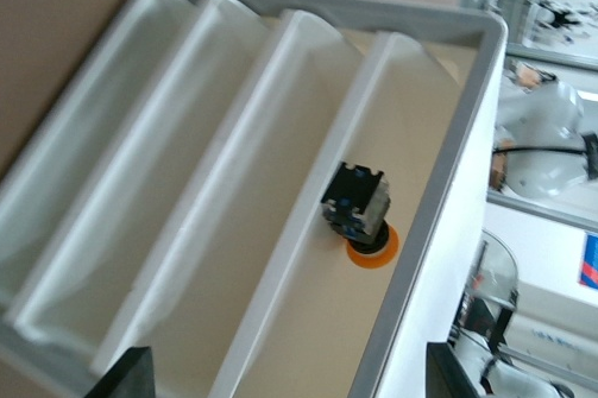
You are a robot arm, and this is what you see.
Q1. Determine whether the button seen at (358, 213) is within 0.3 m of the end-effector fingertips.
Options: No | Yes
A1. Yes

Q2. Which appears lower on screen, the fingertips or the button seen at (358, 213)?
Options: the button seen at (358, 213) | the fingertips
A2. the fingertips

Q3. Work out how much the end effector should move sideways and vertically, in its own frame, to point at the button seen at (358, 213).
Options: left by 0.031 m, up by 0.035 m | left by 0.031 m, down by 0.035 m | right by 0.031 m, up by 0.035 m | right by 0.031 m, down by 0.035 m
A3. right by 0.031 m, up by 0.035 m

